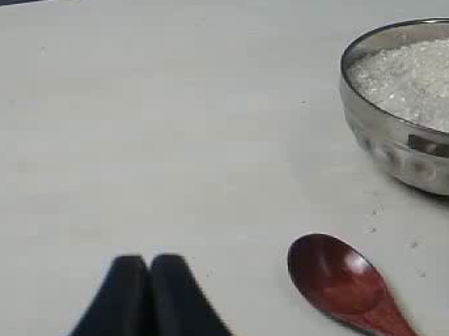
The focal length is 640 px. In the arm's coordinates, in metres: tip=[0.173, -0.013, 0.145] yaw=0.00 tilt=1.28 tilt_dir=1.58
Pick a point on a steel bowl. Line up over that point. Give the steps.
Steel bowl: at (440, 162)
Where the gripper would land: below the picture
Offset right in the picture ≈ 0.148 m
Offset up in the picture ≈ 0.180 m
Picture right, in the arm's axes = (cos(yaw), sin(yaw)) = (cos(0.00), sin(0.00)) = (1.000, 0.000)
Picture up, in the arm's axes = (-sin(yaw), cos(yaw)) = (0.000, 1.000)
Move = offset right × picture right + offset up × picture up = 0.148 × (1.000, 0.000) + 0.180 × (0.000, 1.000) = (0.148, 0.180) m
Goal = tip + move = (0.173, -0.013) + (0.148, 0.180) = (0.321, 0.167) m
Distance to move = √(0.148² + 0.180²) = 0.233 m
Lined up before the move (within 0.02 m)? 0.233 ≥ 0.02, so no
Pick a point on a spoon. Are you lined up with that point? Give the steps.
Spoon: at (333, 276)
Where the gripper would land: below the picture
Offset right in the picture ≈ 0.089 m
Offset up in the picture ≈ 0.139 m
Picture right, in the arm's axes = (cos(yaw), sin(yaw)) = (cos(0.00), sin(0.00)) = (1.000, 0.000)
Picture up, in the arm's axes = (-sin(yaw), cos(yaw)) = (0.000, 1.000)
Move = offset right × picture right + offset up × picture up = 0.089 × (1.000, 0.000) + 0.139 × (0.000, 1.000) = (0.089, 0.139) m
Goal = tip + move = (0.173, -0.013) + (0.089, 0.139) = (0.262, 0.126) m
Distance to move = √(0.089² + 0.139²) = 0.165 m
Lined up (within 0.02 m)? 0.165 ≥ 0.02, so no
